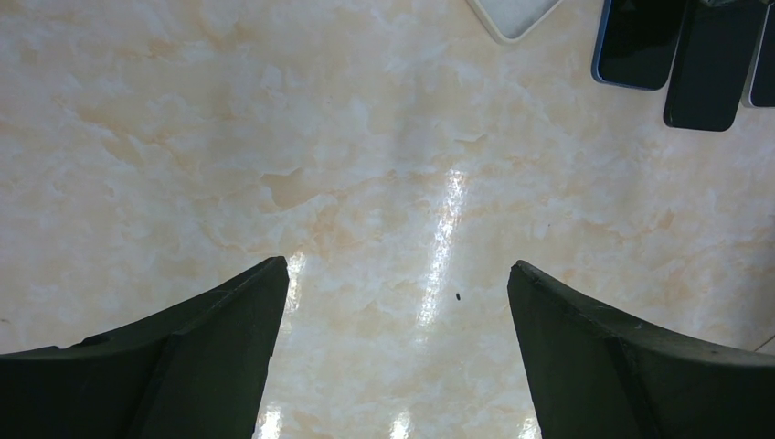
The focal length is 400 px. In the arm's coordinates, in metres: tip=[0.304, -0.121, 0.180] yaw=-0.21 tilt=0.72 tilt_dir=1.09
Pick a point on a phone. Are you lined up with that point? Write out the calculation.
Phone: at (639, 22)
Going straight down, the gripper lands at: (346, 207)
Offset right in the image ≈ 0.241 m
Offset up in the image ≈ 0.147 m
Image right, in the arm's axes = (cos(yaw), sin(yaw)) = (cos(-0.21), sin(-0.21)) = (0.978, -0.208)
Image up, in the arm's axes = (-sin(yaw), cos(yaw)) = (0.208, 0.978)
Move = offset right · image right + offset up · image up = 0.241 · (0.978, -0.208) + 0.147 · (0.208, 0.978) = (0.266, 0.094) m
Goal = tip + move = (0.304, -0.121) + (0.266, 0.094) = (0.570, -0.027) m
Distance to move = √(0.266² + 0.094²) = 0.282 m
Lined up (within 0.02 m)? 0.282 ≥ 0.02, so no
